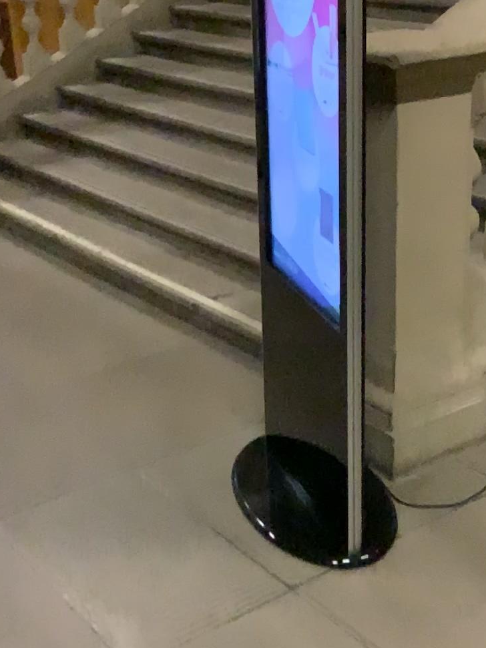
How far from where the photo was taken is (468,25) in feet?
10.1

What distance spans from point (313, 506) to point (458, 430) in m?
0.66

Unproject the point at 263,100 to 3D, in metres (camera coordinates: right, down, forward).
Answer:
(0.06, -0.65, 3.09)

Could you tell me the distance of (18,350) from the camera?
437 centimetres

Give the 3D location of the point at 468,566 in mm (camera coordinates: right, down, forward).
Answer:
(609, 654, 2844)

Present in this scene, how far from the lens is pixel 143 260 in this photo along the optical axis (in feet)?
16.2

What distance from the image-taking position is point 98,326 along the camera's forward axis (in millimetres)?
4580

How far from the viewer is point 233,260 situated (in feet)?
16.0

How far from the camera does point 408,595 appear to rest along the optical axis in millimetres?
2736

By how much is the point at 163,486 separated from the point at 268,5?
4.85ft

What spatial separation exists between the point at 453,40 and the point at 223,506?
151 centimetres

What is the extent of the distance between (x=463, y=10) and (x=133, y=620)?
1974mm

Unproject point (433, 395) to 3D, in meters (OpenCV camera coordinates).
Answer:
(0.61, 0.23, 3.36)

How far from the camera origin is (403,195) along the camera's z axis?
10.0ft

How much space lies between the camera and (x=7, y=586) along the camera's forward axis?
2864 millimetres

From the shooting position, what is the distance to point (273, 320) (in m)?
3.45
